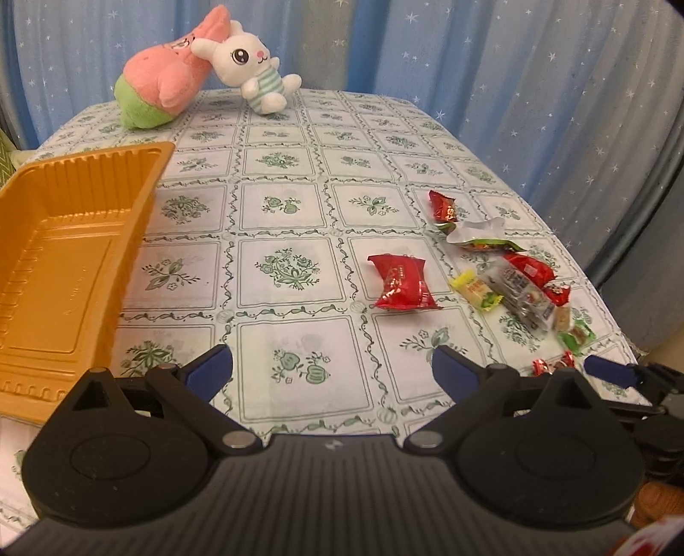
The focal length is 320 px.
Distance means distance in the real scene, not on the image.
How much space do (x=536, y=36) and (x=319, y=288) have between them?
86.1 centimetres

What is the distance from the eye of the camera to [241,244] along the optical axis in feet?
0.902

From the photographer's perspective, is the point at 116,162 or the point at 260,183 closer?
the point at 116,162

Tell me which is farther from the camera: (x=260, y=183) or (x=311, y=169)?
(x=311, y=169)

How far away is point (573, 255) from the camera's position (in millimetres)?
1001

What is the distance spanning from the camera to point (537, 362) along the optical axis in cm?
21.5

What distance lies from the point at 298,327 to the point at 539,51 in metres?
0.890

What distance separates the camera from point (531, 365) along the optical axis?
8.88 inches

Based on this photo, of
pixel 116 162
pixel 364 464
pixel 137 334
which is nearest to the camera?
pixel 364 464

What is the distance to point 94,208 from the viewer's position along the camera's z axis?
0.889 feet

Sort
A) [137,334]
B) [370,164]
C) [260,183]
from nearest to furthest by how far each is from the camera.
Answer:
1. [137,334]
2. [260,183]
3. [370,164]

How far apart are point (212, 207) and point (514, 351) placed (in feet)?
1.035

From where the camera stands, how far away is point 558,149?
803 millimetres

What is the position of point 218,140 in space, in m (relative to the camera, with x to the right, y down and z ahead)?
(-0.160, -0.183, 0.401)

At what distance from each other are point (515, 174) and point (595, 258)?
0.546 metres

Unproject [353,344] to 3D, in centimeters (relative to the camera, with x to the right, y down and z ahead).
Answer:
(1.5, 5.2, 22.3)

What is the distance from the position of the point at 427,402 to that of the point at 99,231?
13.03 inches

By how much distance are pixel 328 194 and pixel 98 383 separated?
302 millimetres

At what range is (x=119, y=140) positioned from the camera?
38.7cm

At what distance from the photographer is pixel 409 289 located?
0.231 meters

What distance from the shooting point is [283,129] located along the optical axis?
44.7 centimetres

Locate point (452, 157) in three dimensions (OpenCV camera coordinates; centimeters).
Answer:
(19.3, -18.3, 46.9)
